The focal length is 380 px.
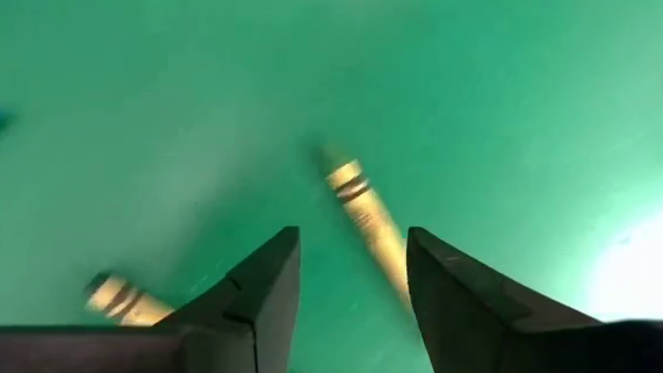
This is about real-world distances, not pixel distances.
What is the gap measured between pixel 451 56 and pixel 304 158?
0.079m

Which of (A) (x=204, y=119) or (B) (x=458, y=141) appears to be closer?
(A) (x=204, y=119)

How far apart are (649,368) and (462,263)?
45mm

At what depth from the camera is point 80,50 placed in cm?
12.0

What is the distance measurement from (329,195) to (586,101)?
0.448 feet

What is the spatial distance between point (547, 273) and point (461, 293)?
0.113 m

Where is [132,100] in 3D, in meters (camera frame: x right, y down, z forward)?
(-0.066, -0.028, 0.123)

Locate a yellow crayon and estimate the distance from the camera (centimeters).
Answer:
(368, 223), 14.2 centimeters

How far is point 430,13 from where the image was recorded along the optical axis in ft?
0.524

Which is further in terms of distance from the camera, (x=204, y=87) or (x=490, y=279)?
(x=204, y=87)

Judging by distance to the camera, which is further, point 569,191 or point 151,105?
point 569,191

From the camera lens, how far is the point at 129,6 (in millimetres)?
125

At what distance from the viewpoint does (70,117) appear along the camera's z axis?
117 millimetres

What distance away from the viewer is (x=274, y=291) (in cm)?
7.0

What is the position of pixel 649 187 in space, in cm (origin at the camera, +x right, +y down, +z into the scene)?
(15.6, 0.1, 18.6)

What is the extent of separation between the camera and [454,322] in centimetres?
7.8

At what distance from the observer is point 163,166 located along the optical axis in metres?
0.124

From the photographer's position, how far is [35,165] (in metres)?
0.113
